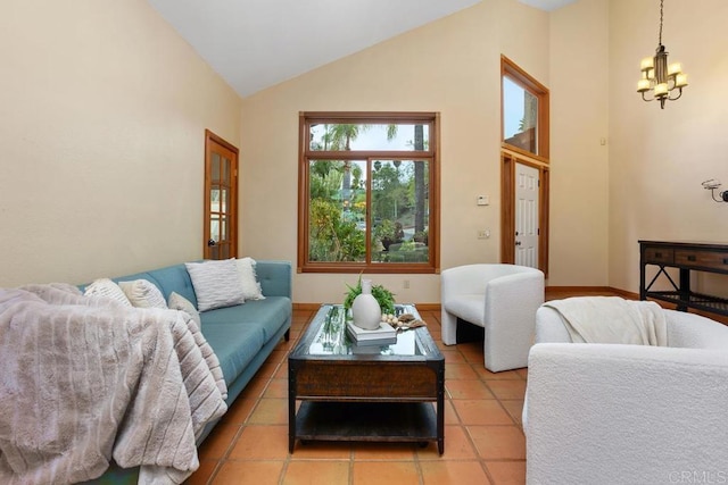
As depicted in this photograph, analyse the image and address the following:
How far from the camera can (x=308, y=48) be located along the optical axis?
159 inches

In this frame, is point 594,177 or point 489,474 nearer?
point 489,474

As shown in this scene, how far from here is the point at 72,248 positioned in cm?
196

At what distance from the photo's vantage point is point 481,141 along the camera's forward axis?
178 inches

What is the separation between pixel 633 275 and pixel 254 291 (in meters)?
5.29

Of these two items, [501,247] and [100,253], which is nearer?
[100,253]

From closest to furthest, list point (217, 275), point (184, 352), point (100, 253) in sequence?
point (184, 352) < point (100, 253) < point (217, 275)

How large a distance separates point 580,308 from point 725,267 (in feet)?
9.87

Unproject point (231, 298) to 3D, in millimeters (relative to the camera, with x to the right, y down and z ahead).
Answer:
(-1064, 447, 2855)

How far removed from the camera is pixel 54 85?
1817mm

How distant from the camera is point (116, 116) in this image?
7.53ft

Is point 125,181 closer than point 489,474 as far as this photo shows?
No

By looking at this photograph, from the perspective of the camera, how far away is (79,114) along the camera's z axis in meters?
1.99

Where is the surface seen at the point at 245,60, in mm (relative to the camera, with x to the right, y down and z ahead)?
(-1278, -1957, 3824)

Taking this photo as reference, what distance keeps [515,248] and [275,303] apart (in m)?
3.64

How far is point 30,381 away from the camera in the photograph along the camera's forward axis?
3.66ft

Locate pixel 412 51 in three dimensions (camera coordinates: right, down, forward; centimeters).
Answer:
(62, -244, 454)

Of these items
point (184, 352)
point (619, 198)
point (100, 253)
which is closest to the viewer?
point (184, 352)

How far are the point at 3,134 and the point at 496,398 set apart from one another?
2950mm

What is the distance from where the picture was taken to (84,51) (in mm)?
2016

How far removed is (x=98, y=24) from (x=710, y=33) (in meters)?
5.91

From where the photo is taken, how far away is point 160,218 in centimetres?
284

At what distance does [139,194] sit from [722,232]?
574 centimetres
